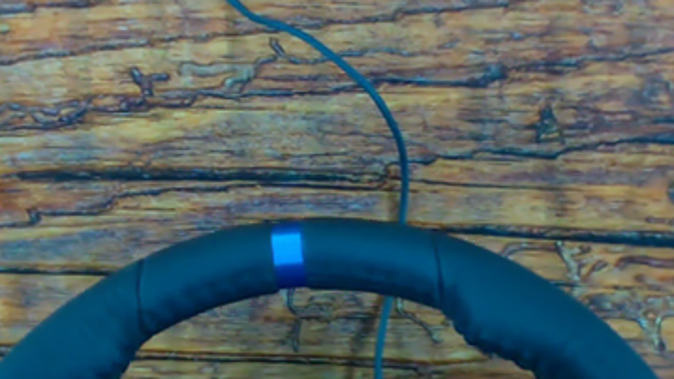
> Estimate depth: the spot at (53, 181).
424 mm.
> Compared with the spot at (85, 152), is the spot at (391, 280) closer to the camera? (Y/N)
Y.
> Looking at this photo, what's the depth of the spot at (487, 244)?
429 mm.
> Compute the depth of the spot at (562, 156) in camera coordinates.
426 mm.
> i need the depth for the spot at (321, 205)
426 mm.
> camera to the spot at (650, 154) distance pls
426 mm.
